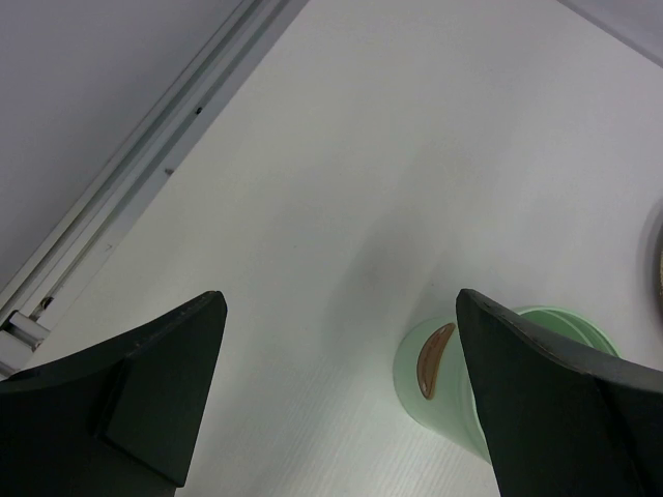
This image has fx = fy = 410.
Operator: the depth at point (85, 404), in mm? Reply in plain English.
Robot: The range from the camera to point (85, 404) is 70 mm.
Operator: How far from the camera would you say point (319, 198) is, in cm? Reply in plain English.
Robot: From where the picture was taken, point (319, 198) is about 39.8 cm away.
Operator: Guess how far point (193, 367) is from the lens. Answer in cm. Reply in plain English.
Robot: The camera sees point (193, 367) at a depth of 11.9 cm.
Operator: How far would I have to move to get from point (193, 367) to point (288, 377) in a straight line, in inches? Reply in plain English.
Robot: Measured in 3D, the distance from point (193, 367) to point (288, 377) is 9.9 in.
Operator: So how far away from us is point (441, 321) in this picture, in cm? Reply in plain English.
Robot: The camera sees point (441, 321) at a depth of 35.5 cm.
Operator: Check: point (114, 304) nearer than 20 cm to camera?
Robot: Nope
